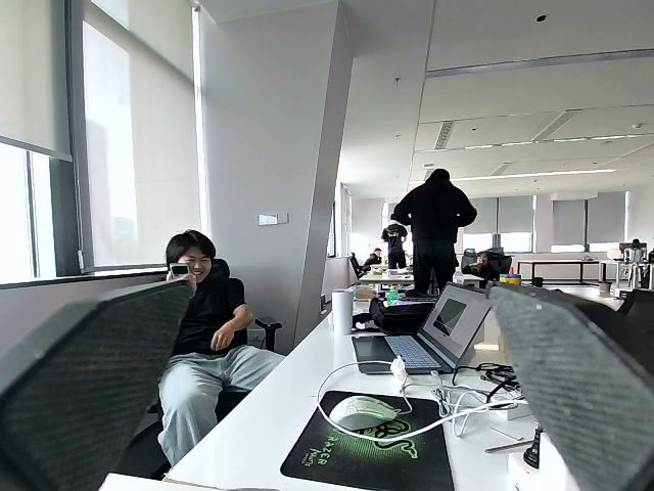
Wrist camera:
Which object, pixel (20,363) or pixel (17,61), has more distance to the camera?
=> pixel (17,61)
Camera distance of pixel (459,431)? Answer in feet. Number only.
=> 1.8
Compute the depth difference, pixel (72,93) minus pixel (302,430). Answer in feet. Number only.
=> 3.1
